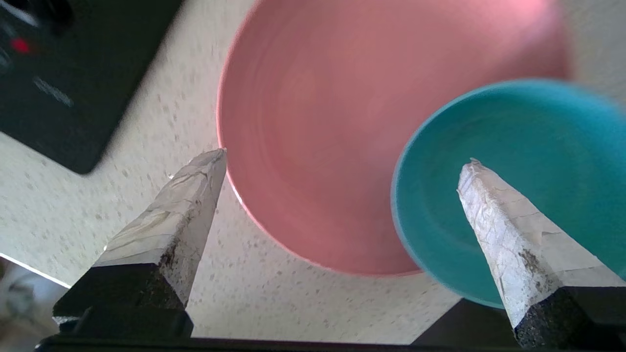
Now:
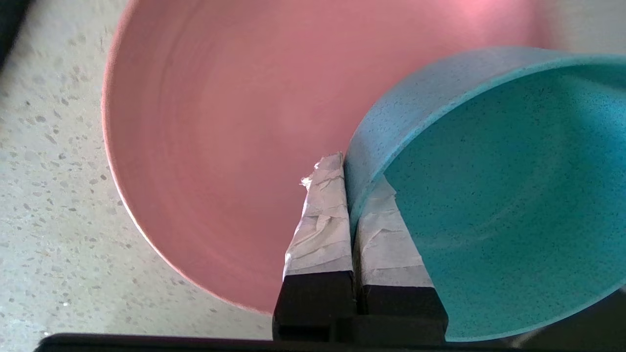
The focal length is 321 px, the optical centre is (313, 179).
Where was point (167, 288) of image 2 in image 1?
[246, 250]
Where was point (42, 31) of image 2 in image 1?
[174, 43]
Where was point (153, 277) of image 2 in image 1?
[236, 240]
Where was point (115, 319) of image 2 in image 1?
[204, 275]
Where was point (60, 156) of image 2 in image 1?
[176, 137]
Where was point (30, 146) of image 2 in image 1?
[156, 129]
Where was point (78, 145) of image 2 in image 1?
[189, 129]
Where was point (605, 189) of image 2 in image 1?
out of view
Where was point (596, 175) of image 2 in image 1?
out of view
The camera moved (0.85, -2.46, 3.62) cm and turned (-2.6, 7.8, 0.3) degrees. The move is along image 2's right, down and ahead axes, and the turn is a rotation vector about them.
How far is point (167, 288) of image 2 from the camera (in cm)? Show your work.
In image 1: (246, 250)
Lens distortion: small
Corrected for the turn = (246, 250) rotated by (2.6, -7.8, -0.3) degrees = (200, 238)
Disparity in y = 238 - 288 = -50 px
Pixels from centre = 238 - 179 = 59 px
Depth = (focal length * move down - pixels from centre * move ahead) / disparity = (321 * (-2.46) - 59 * 3.62) / (-50) = (-789.66 - 213.58) / (-50) = -1003.24 / (-50) = 20.1 cm
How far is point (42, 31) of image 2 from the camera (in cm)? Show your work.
In image 1: (174, 43)
Lens distortion: small
Corrected for the turn = (174, 43) rotated by (2.6, -7.8, -0.3) degrees = (114, 15)
Disparity in x = 114 - 42 = 72 px
Pixels from centre = 114 - 313 = -199 px
Depth = (focal length * move right - pixels from centre * move ahead) / disparity = (321 * 0.85 - (-199) * 3.62) / 72 = (272.85 - (-720.38)) / 72 = 993.23 / 72 = 13.8 cm
